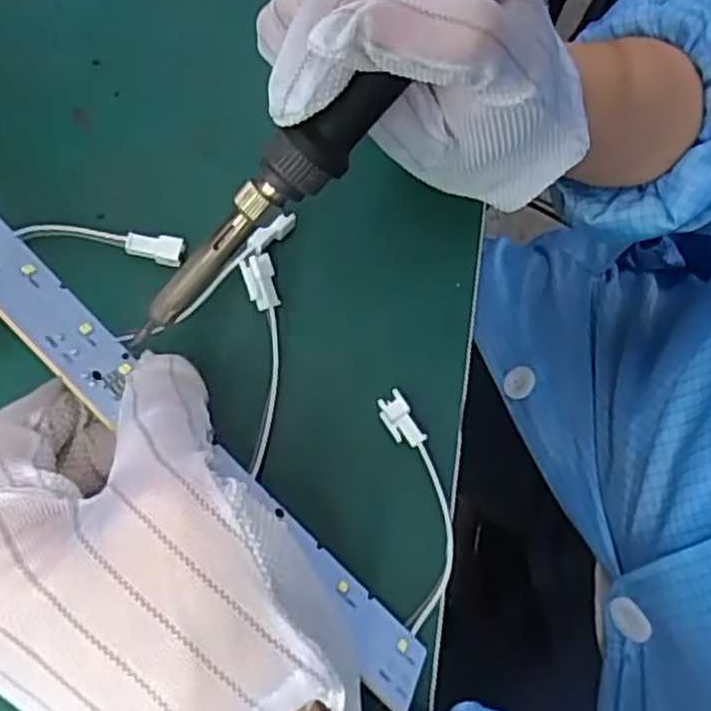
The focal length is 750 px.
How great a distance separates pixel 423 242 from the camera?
0.272 metres

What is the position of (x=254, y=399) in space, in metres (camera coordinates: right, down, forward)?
(-0.034, 0.013, 0.258)

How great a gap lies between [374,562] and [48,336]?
121mm

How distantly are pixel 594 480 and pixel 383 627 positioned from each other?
186 mm

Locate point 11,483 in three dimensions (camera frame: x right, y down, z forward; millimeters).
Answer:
(-81, 29, 188)

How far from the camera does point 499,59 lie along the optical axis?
17.8cm

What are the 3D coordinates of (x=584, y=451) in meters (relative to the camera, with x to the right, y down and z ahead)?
(0.120, 0.048, 0.396)

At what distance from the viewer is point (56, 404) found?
0.707 feet

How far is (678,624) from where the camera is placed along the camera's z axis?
0.998 feet

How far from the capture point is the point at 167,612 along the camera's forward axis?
0.168 metres

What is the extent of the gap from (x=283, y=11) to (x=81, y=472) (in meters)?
0.142

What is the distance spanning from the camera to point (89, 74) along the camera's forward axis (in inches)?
11.33

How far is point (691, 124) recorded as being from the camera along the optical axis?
295 millimetres

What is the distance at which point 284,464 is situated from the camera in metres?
0.255

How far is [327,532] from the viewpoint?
251mm

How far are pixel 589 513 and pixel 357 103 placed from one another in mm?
265

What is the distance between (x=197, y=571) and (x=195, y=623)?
0.40 inches
